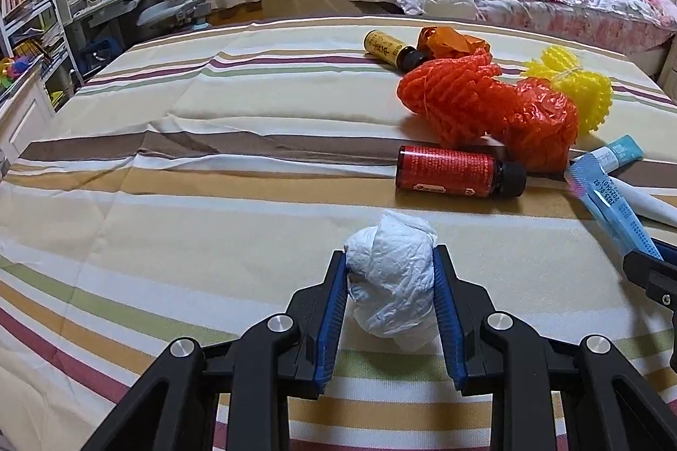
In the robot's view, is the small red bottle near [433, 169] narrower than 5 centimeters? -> yes
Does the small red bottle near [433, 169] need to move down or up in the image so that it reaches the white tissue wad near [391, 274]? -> down
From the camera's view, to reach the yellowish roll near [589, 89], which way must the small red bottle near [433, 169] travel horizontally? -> right
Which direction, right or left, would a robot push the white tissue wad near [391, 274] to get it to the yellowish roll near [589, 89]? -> right
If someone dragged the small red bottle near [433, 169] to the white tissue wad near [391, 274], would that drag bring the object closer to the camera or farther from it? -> closer
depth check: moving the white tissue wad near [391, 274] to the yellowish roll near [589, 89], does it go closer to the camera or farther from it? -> farther
